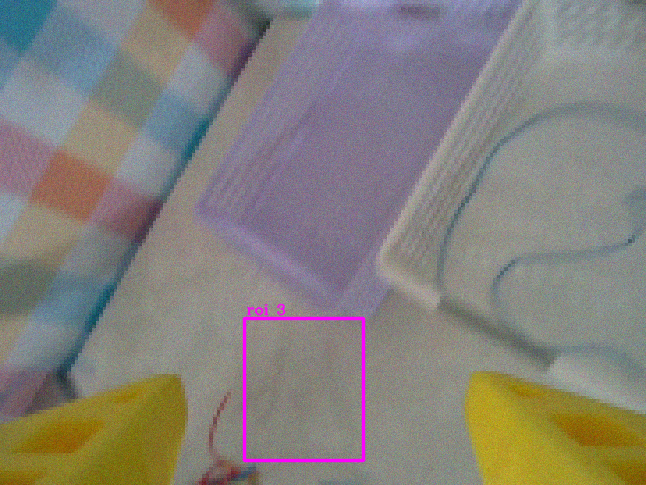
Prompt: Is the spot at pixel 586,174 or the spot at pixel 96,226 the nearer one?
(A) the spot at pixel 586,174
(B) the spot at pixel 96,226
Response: A

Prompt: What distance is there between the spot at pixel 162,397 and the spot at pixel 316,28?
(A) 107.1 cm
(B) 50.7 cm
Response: B

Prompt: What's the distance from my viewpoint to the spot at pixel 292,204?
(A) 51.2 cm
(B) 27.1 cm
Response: A

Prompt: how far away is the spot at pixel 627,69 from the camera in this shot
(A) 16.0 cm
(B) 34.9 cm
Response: B

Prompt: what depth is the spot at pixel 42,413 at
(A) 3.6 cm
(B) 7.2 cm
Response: B

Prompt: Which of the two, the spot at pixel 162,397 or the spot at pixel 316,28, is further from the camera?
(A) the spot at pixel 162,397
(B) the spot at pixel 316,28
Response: B

